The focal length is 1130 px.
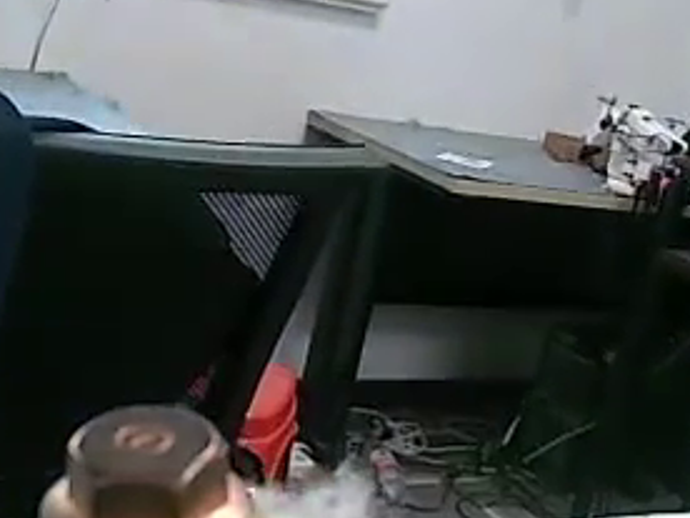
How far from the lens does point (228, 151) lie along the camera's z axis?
0.641 metres

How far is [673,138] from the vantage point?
7.552 feet

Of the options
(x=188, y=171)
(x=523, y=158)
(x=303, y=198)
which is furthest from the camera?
(x=523, y=158)

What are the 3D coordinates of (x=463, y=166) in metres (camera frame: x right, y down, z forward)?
(0.220, -0.173, 2.166)

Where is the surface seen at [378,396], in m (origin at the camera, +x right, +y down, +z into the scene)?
(0.076, 0.314, 2.591)

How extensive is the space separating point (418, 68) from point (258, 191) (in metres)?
1.977

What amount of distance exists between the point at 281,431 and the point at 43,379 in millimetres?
903

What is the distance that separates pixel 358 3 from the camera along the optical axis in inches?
97.89

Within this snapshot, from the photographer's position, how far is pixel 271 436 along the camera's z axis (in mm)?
1479

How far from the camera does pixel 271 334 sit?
741 millimetres

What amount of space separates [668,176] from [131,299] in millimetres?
1768

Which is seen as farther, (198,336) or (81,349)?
(198,336)

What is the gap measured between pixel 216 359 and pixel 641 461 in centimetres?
179.9

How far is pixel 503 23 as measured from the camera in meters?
2.641

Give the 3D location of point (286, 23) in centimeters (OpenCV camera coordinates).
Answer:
(-12.8, -50.7, 245.0)

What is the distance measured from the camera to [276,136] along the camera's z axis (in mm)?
2507

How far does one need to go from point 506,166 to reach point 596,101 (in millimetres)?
621

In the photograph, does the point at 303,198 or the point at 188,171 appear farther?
the point at 303,198

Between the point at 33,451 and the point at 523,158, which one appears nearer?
the point at 33,451

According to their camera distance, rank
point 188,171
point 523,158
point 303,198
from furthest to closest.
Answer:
1. point 523,158
2. point 303,198
3. point 188,171

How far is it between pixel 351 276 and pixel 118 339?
170.9 centimetres

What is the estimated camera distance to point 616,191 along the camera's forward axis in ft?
7.293

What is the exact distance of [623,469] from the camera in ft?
7.698
